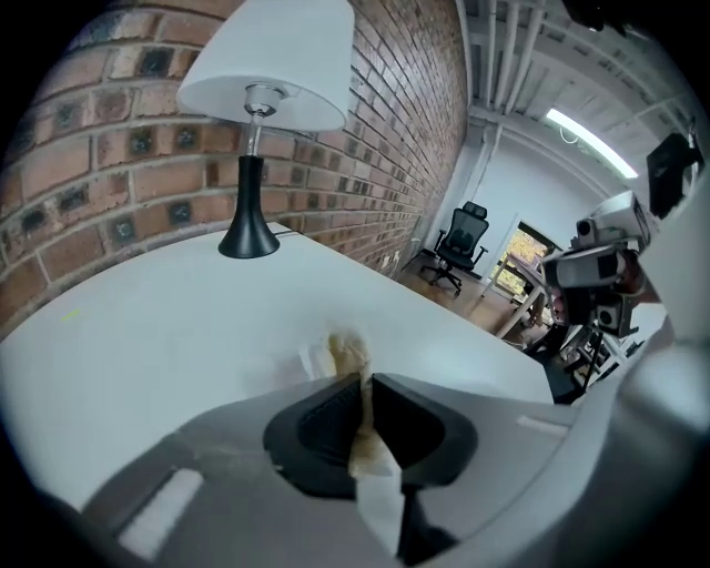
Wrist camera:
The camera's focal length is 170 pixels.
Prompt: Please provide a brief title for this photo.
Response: Robot Gripper at a White Table

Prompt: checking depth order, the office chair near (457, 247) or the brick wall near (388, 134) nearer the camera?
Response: brick wall

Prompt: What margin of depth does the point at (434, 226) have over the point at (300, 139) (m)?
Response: 2.502

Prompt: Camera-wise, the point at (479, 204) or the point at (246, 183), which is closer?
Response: point at (246, 183)

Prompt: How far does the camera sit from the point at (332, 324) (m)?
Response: 0.159

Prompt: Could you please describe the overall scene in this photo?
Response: A wide-angle view shows a gripper with black fingers above a white table, on which a lamp with a white shade and a black base stands beside a brick wall. In the background, there is a room with a black office chair, a window and a bright ceiling light. Some robotic equipment is visible on the right.

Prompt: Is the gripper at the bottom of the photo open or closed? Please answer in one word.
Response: Closed

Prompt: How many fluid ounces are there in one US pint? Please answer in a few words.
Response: 16 US fluid ounces

